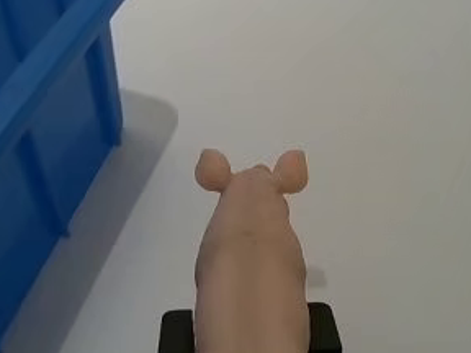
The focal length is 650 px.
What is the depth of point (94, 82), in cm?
22.3
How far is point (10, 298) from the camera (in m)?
0.198
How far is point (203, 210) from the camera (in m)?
0.235
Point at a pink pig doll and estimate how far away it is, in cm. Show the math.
Pixel: (247, 249)
Edges: (194, 307), (305, 302)
Size in pixels = √((305 - 194)² + (307 - 302)²) = 111 px
True size ≈ 2.7 cm
Depth = focal length × true size / size in pixels = 650 × 2.7 / 111 = 15.8 cm
